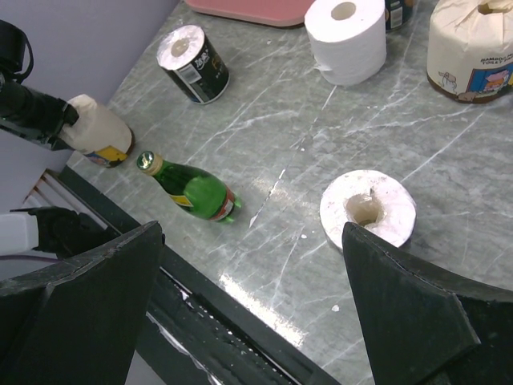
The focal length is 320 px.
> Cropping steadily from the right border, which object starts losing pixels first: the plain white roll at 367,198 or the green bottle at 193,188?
the plain white roll
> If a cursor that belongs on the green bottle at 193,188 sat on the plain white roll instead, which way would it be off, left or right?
right
